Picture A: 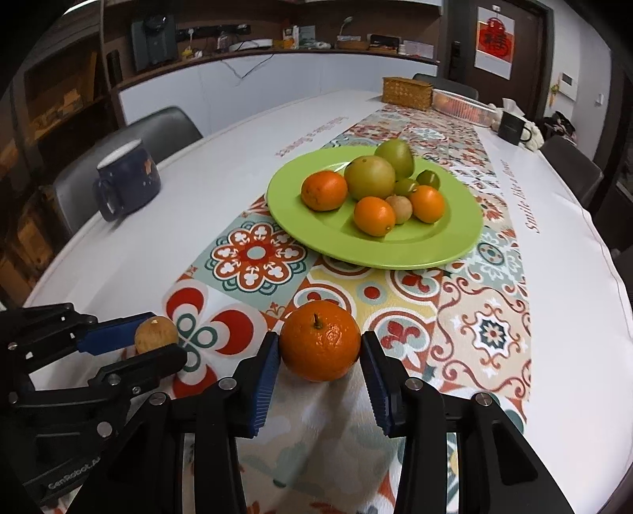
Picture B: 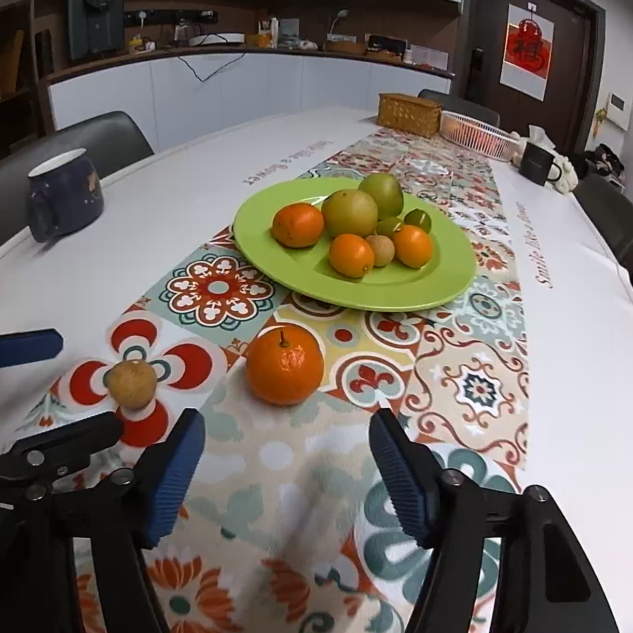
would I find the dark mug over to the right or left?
left
